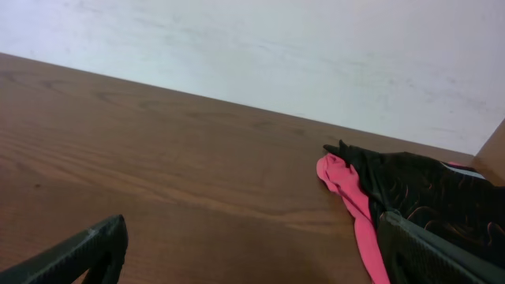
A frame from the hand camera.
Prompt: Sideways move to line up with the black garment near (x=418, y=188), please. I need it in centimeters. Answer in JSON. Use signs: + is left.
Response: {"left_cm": -25.3}

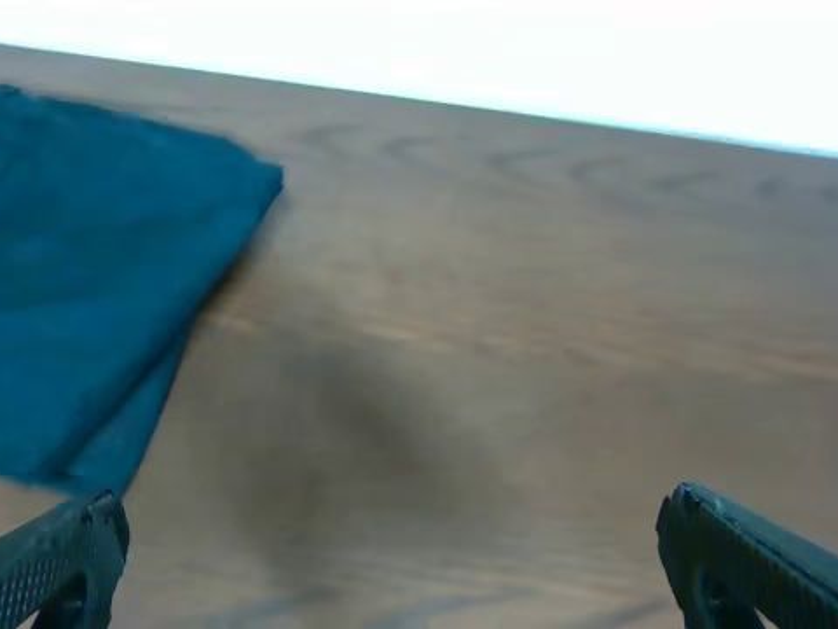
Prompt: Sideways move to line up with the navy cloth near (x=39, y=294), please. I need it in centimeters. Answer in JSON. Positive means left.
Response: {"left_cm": 23.9}

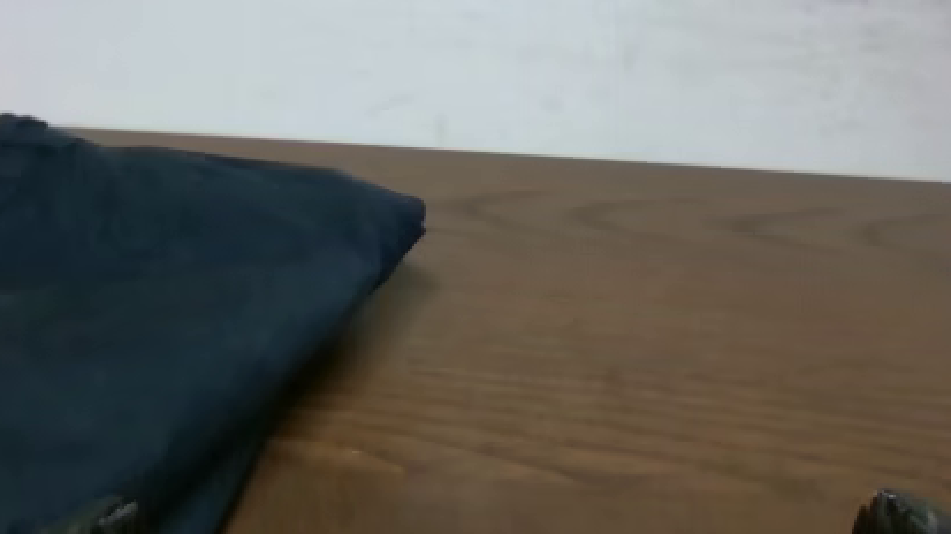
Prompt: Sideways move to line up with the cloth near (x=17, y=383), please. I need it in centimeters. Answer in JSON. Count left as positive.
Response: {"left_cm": 15.8}

